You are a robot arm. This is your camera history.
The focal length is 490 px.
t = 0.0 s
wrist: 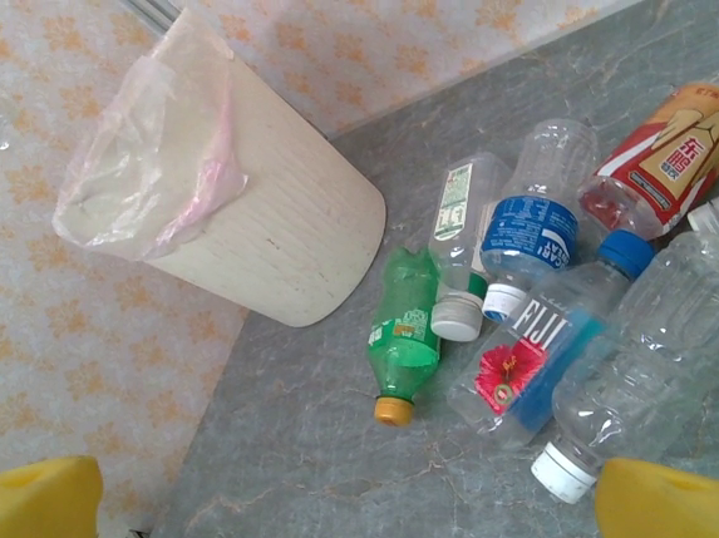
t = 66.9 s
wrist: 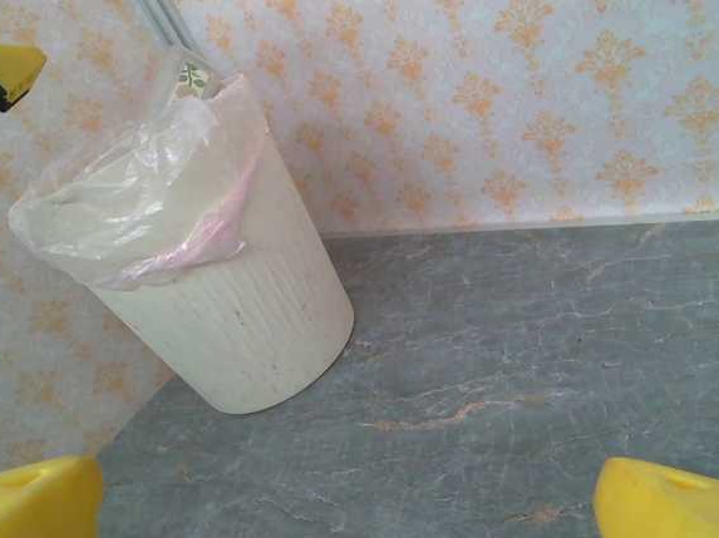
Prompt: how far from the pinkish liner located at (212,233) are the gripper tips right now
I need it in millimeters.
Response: The gap is 359mm.

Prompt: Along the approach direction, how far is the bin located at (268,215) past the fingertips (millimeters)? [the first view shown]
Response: Looks like 408mm.

